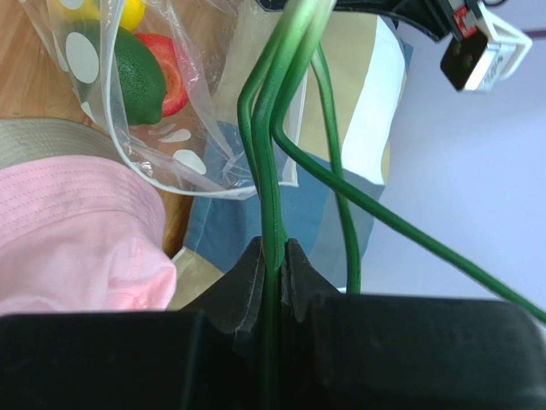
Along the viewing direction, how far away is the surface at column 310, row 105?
405 mm

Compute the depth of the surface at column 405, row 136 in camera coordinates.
668 mm

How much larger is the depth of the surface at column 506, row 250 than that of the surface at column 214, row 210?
134 mm

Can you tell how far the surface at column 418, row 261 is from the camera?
629 mm

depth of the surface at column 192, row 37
426 mm

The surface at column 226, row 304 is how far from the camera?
82 mm

